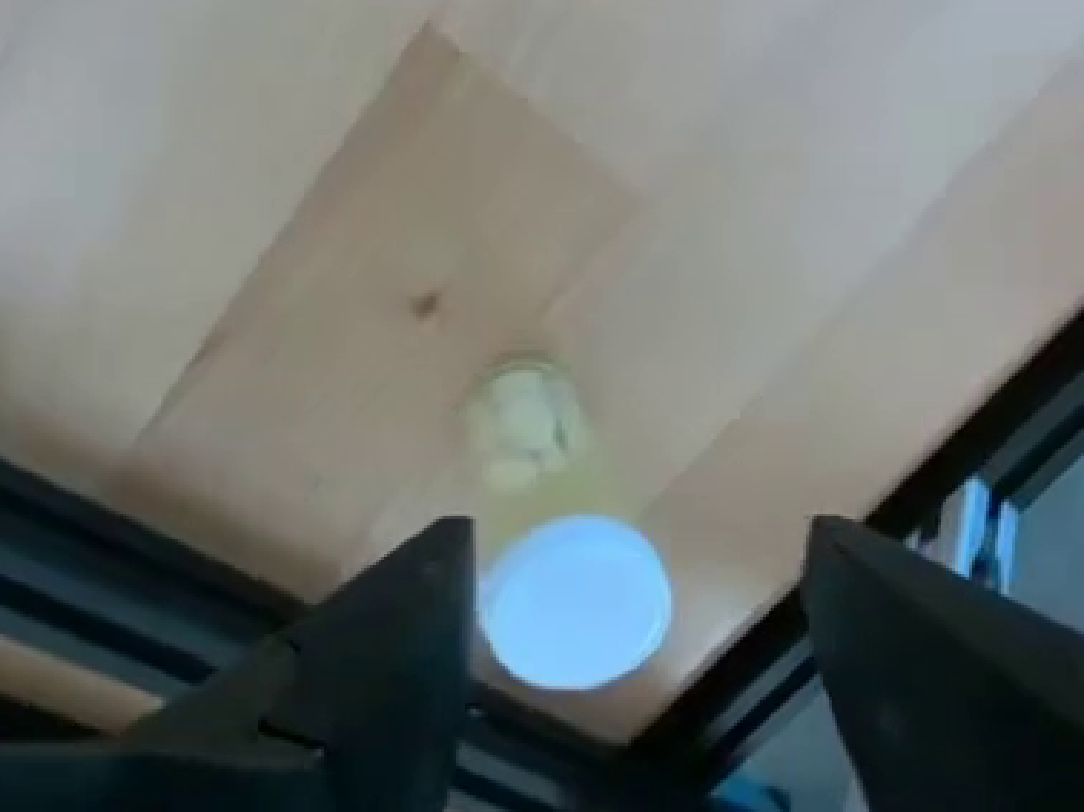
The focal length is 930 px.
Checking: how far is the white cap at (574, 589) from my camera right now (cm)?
12.8 cm
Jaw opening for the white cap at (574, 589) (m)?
0.027 m
